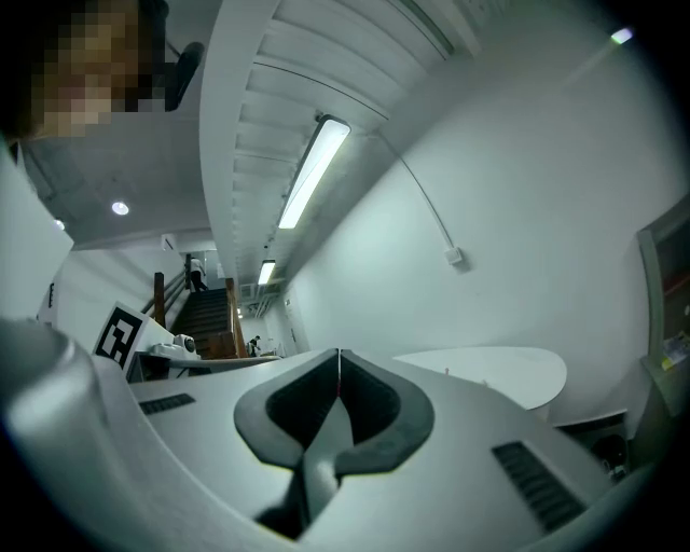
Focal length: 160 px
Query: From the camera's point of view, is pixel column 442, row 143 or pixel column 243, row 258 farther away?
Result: pixel column 243, row 258
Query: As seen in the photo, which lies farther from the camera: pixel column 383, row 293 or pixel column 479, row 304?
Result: pixel column 383, row 293
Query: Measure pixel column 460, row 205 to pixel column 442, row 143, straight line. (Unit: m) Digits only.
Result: 0.45
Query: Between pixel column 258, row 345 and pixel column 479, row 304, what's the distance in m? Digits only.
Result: 6.17
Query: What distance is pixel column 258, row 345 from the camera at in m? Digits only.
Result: 5.07
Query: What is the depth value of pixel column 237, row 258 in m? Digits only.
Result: 2.68
